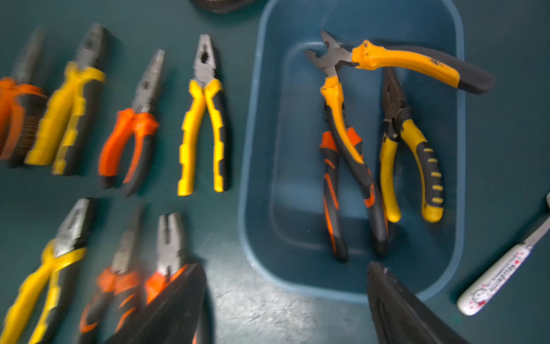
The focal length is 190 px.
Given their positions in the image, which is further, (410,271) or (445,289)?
(445,289)

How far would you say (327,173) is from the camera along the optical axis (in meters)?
0.194

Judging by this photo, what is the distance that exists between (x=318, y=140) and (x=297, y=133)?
0.082 ft

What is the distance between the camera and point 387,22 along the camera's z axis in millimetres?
210

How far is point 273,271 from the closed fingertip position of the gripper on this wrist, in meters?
0.058

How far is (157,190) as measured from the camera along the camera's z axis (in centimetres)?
23.0

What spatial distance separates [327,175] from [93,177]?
11.15 inches

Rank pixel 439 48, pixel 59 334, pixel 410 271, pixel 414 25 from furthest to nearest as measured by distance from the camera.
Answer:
pixel 59 334 > pixel 414 25 > pixel 439 48 > pixel 410 271

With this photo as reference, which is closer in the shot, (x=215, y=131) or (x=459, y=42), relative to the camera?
(x=459, y=42)

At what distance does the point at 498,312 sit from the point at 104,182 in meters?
0.436

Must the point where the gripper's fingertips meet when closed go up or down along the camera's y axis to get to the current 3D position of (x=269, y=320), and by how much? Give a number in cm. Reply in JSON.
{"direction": "down", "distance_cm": 9.8}

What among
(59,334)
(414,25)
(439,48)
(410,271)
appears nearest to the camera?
(410,271)

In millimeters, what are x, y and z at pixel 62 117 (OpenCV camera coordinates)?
(-269, -59, 238)

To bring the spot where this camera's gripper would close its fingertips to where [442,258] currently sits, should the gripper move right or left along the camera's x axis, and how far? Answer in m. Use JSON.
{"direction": "right", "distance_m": 0.113}

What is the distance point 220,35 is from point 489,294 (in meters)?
0.394

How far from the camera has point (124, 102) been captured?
249 millimetres

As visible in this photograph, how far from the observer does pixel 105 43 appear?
0.252 metres

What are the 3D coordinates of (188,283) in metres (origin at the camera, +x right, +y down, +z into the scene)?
(-0.039, 0.045, 0.081)

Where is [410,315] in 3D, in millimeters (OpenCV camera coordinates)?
(43, 46, 64)

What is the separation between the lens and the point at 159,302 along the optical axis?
0.225 ft

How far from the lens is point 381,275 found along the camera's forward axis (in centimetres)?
8.3

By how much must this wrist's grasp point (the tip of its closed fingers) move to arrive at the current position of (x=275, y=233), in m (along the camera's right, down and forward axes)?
(-0.009, 0.015, 0.117)

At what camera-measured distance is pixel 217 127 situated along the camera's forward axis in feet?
0.700

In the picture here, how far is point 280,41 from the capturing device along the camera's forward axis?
0.200m

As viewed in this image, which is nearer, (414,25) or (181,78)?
(414,25)

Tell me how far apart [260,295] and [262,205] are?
0.299ft

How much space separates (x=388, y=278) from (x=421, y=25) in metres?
0.223
